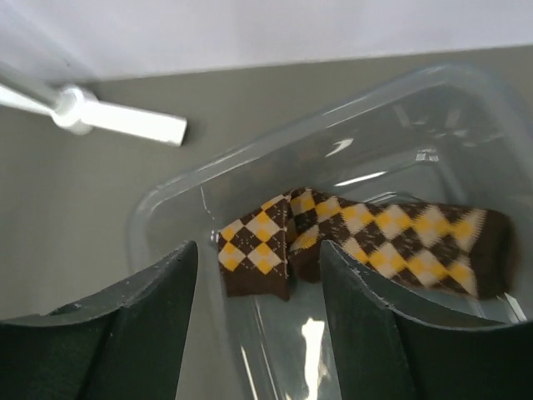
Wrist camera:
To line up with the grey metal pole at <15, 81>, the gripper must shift left.
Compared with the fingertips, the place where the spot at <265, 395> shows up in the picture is lower.
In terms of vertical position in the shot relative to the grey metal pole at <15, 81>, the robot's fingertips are further down.
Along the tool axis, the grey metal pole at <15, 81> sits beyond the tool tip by 10 in.
